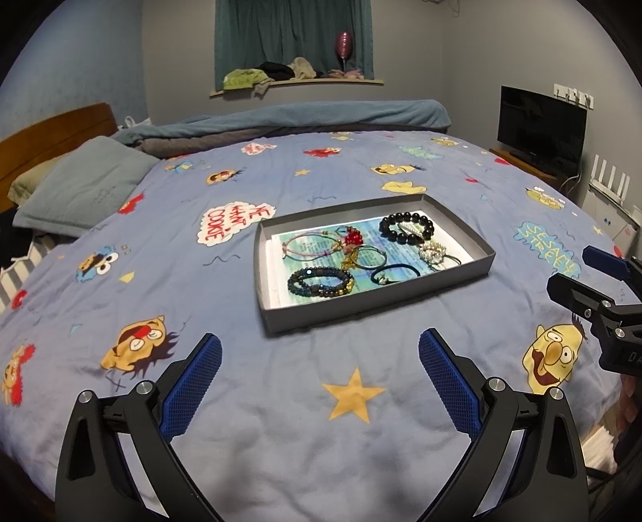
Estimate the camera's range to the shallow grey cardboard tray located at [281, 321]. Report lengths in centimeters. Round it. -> 24 centimeters
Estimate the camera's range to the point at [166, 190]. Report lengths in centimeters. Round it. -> 61 centimeters
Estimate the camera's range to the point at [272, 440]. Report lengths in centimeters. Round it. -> 16 centimeters
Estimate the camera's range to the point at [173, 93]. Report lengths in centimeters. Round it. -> 156 centimeters
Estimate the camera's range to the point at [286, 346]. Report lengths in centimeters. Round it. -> 23 centimeters
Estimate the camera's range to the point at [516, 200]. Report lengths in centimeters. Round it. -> 45 centimeters
